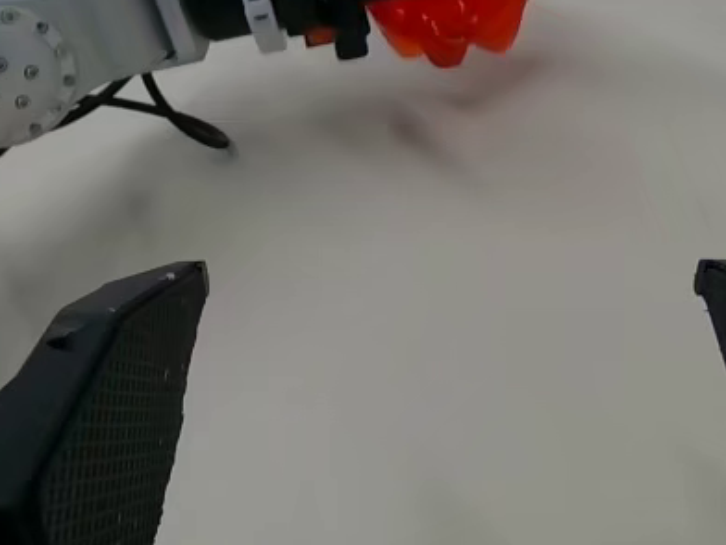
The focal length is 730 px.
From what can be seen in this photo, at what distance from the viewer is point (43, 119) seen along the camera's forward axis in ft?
0.972

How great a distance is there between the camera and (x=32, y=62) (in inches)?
11.06

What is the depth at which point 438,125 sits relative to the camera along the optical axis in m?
0.358

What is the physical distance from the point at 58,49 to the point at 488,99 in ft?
0.656

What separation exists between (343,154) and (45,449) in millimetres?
311

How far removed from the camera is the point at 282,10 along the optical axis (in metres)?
0.299

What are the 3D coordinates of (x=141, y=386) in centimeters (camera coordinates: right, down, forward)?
(-2.4, 1.2, 8.0)

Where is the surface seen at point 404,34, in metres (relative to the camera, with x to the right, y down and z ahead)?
(0.019, -0.108, 0.322)

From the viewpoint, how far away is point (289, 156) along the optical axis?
1.217 ft

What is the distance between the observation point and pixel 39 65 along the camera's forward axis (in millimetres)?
283

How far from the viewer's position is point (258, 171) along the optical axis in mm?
370

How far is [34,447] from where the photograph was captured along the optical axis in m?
0.061

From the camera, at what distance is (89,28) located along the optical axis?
0.290 m

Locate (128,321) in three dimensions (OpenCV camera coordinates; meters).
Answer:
(-0.024, 0.005, 0.077)
